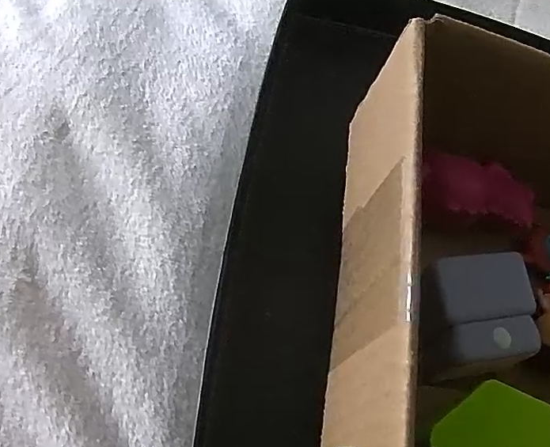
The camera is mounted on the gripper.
Prompt: In terms of distance to the camera, which is greater: the surface at (168, 34) or the grey block at (479, 308)?
Response: The surface at (168, 34)

Prompt: The surface at (482, 378) is how far from the camera?
Response: ~23.5 cm

Prompt: Which is nearest the camera out of the magenta plush at (476, 188) and the flat green hexagon at (500, 442)?
Response: The flat green hexagon

Prompt: camera to the surface at (397, 68) distance pls
Response: ~21.8 cm

Prompt: Camera-to-surface at (224, 400) range?
Response: ~23.6 cm

Prompt: Depth-wise, which is further back, the surface at (39, 248) or the surface at (146, 5)?
Response: The surface at (146, 5)

Prompt: Is distance camera to the surface at (1, 157) smaller than 15 cm? Yes or no?
Response: No

